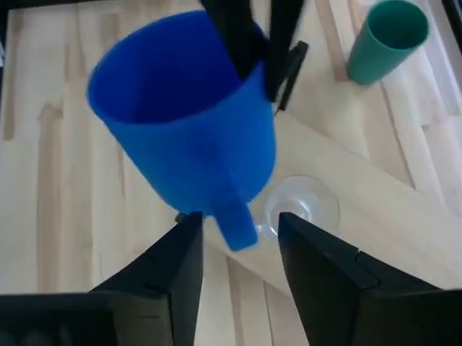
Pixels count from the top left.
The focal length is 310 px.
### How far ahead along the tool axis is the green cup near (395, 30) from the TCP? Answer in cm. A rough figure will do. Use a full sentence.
The forward offset of the green cup near (395, 30) from the gripper's fingertips along the tool axis is 37 centimeters.

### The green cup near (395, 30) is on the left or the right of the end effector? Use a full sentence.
Compared with the jaws, the green cup near (395, 30) is off to the right.

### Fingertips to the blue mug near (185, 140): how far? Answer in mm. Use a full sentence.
Distance from the claw tips to the blue mug near (185, 140) is estimated at 42 millimeters.

